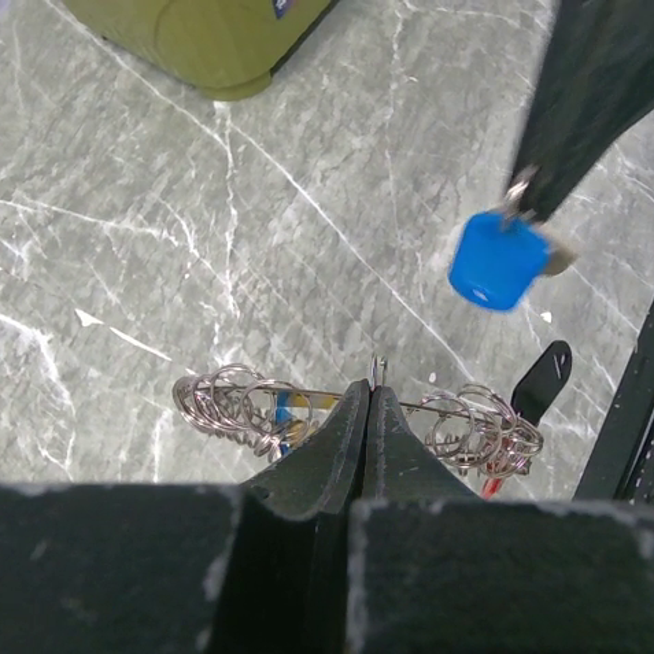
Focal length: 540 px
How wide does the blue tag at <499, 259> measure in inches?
0.8 inches

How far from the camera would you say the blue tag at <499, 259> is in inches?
5.1 inches

